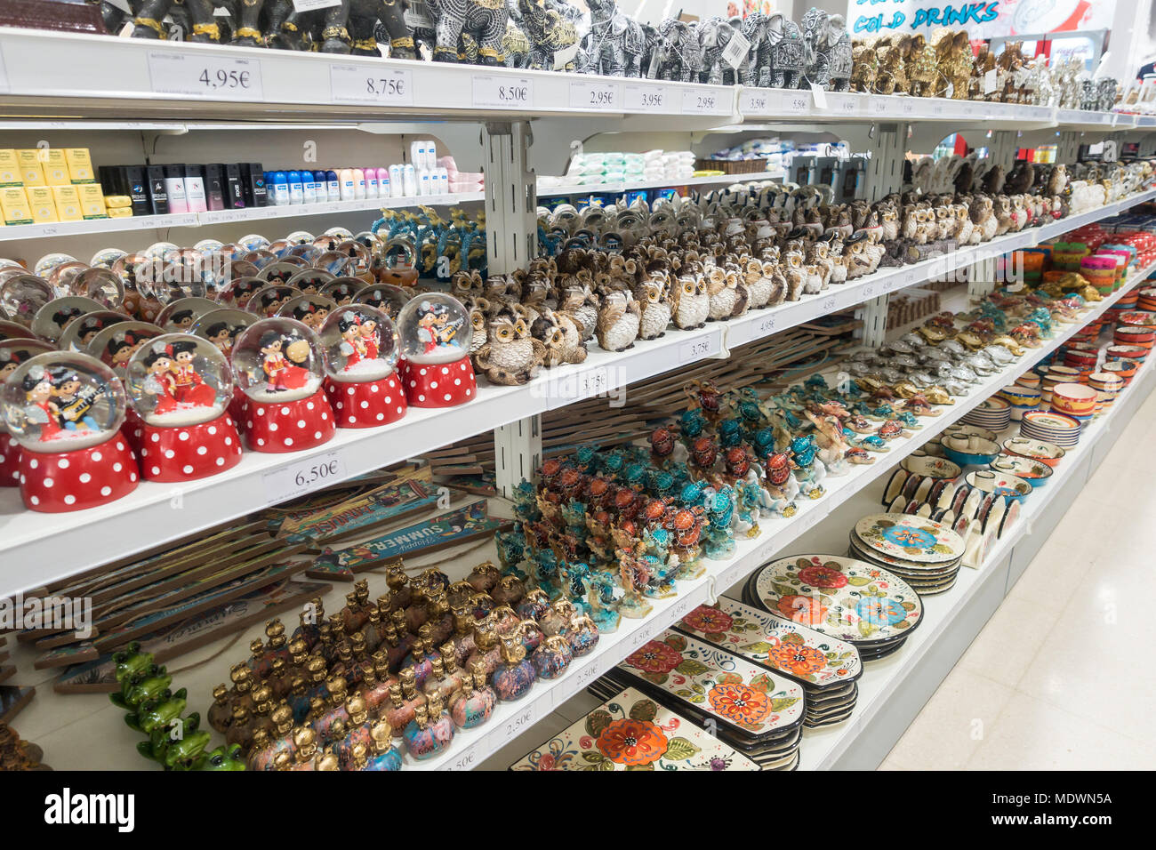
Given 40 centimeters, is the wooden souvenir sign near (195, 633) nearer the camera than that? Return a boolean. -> false
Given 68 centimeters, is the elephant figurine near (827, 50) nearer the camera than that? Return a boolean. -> false
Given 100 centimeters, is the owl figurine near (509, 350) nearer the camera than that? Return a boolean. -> true
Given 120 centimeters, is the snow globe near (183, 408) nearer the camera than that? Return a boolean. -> true
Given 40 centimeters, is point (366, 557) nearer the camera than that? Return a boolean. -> false
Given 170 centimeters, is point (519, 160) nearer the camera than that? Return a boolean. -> true
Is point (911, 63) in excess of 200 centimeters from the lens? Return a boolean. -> false
